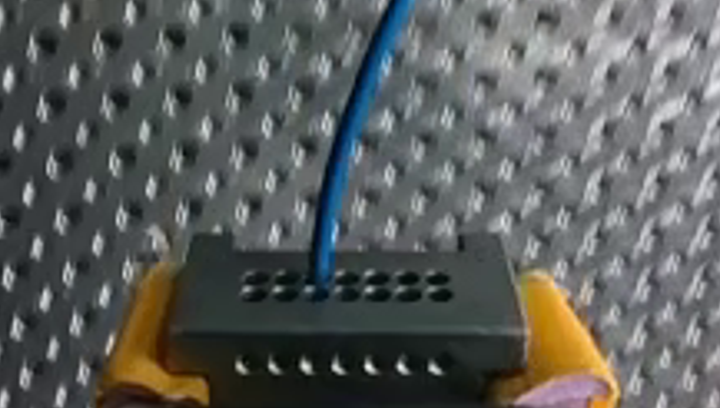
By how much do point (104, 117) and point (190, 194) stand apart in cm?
3.8

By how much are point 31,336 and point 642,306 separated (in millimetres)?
217

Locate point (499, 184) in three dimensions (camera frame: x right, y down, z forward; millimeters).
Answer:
(47, -7, 342)

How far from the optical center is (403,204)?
341mm

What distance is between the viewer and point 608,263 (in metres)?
0.358

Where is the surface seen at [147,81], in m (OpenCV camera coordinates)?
(-0.068, -0.039, 0.315)

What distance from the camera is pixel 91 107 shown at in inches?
12.49

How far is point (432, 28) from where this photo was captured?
1.042 feet

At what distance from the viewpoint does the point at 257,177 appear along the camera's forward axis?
1.090 feet

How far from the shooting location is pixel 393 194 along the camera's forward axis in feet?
1.113

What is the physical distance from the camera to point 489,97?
1.079ft

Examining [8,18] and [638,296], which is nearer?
[8,18]

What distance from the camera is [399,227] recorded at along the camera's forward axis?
0.344 metres

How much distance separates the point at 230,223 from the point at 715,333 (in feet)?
0.597

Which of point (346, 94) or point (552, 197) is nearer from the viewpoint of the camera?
point (346, 94)

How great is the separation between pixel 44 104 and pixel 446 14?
0.131 m

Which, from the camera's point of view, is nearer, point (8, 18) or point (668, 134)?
point (8, 18)

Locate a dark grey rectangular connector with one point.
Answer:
(346,296)
